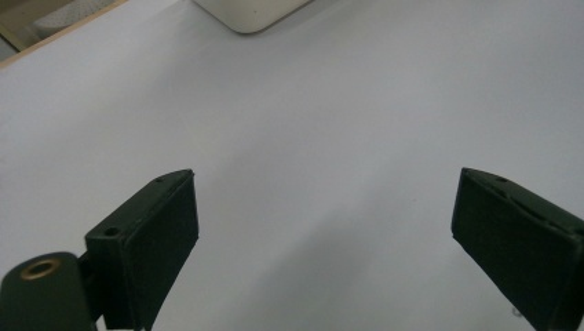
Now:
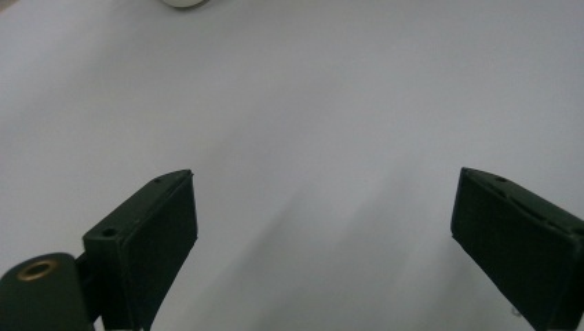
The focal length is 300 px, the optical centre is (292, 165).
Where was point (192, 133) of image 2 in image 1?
[253, 144]
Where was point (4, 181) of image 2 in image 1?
[84, 173]
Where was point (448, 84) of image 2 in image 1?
[493, 118]
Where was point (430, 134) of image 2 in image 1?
[476, 162]
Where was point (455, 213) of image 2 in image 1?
on the gripper
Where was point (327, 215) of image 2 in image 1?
[379, 228]
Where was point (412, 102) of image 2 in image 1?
[459, 132]
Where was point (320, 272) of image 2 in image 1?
[372, 278]
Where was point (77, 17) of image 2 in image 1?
[149, 34]
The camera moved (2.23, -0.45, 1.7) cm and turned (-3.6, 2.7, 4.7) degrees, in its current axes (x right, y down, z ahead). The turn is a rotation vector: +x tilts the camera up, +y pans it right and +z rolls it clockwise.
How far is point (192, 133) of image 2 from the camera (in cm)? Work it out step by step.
In image 1: (253, 144)
Lens distortion: small
Corrected for the turn = (253, 144) rotated by (3.6, -2.7, -4.7) degrees = (236, 129)
Disparity in x = 236 - 192 = 44 px
Pixels from centre = 236 - 292 = -56 px
Depth = (focal length * move right - pixels from centre * move ahead) / disparity = (300 * 2.23 - (-56) * 1.7) / 44 = (669 - (-95.2)) / 44 = 764.2 / 44 = 17.4 cm
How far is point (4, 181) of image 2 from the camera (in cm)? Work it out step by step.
In image 1: (84, 173)
Lens distortion: small
Corrected for the turn = (84, 173) rotated by (3.6, -2.7, -4.7) degrees = (63, 172)
Disparity in x = 63 - 4 = 59 px
Pixels from centre = 63 - 292 = -229 px
Depth = (focal length * move right - pixels from centre * move ahead) / disparity = (300 * 2.23 - (-229) * 1.7) / 59 = (669 - (-389.3)) / 59 = 1058.3 / 59 = 17.9 cm
